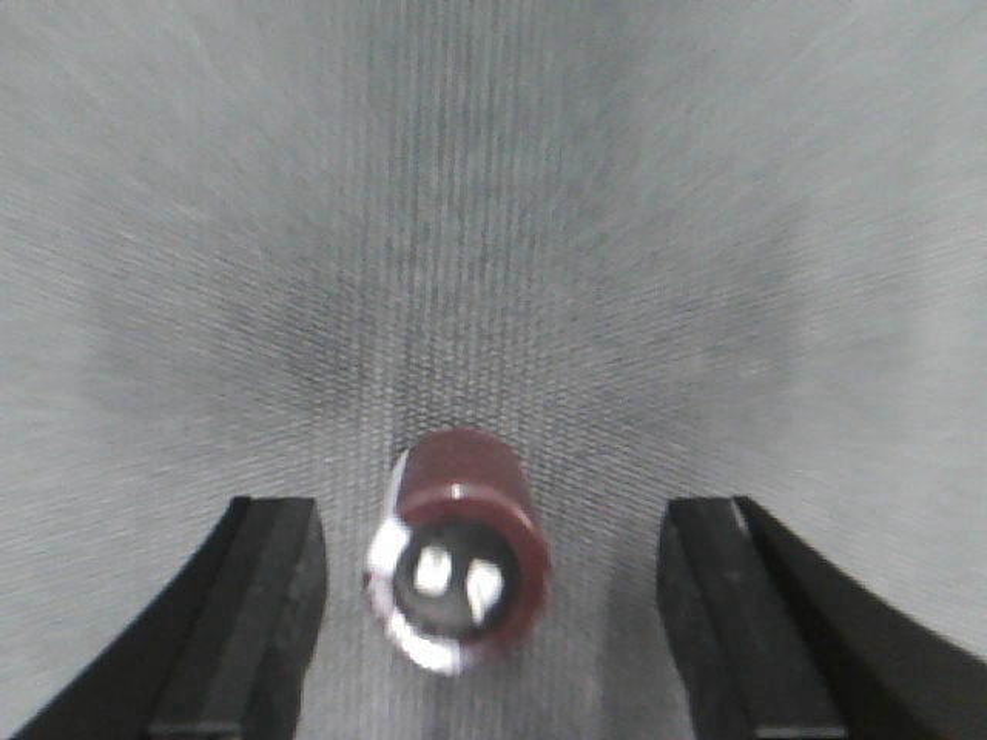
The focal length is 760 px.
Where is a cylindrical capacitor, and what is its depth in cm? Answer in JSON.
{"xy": [457, 558], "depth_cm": 10.8}
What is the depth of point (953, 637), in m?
0.175
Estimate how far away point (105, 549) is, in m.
0.159
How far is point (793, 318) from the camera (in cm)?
16.2
